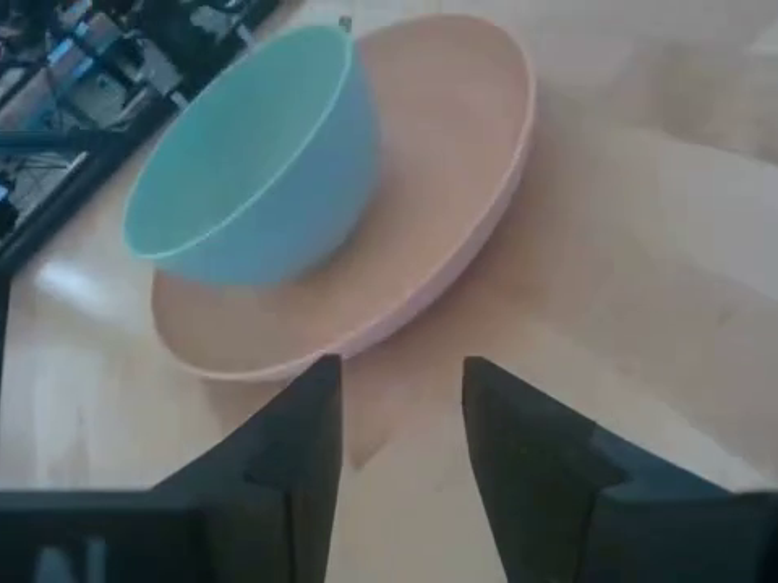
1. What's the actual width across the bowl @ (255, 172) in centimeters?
Around 12.2 centimetres, I'd say.
